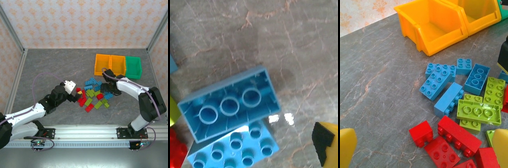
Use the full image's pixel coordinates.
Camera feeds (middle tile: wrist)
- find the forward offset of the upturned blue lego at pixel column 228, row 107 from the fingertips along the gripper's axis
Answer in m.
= 0.019
